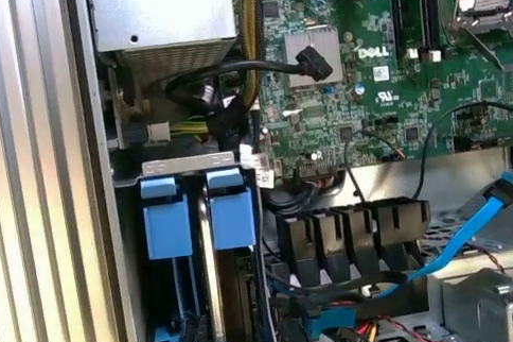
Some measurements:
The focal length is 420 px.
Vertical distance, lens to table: 35.8 centimeters.
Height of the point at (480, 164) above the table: 0.0 centimeters.
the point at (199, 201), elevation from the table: 14.8 centimeters.
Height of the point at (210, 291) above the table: 14.9 centimeters.
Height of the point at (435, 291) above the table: 9.7 centimeters.
